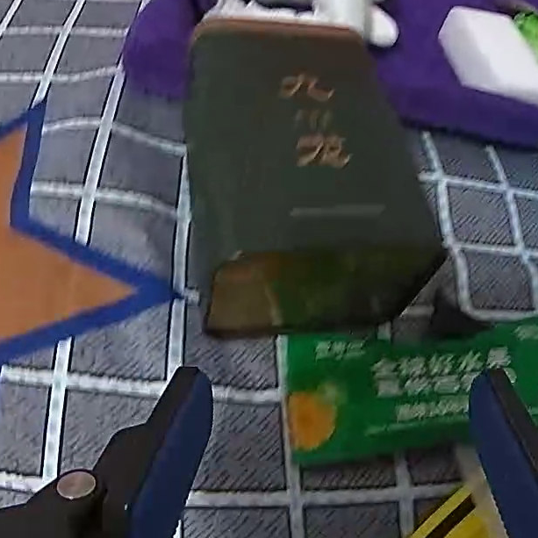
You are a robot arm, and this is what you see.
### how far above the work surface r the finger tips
0.069 m

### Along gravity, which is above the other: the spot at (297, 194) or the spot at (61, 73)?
the spot at (297, 194)

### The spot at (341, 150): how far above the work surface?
0.061 m

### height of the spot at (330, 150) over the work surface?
0.060 m

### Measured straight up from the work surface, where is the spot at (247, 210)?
0.059 m

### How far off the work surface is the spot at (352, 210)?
0.061 m

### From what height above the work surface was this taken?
0.192 m

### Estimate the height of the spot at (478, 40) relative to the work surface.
0.031 m

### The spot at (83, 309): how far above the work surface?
0.000 m

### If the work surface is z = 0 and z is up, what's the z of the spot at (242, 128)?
0.059 m

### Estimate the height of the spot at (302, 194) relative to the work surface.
0.060 m

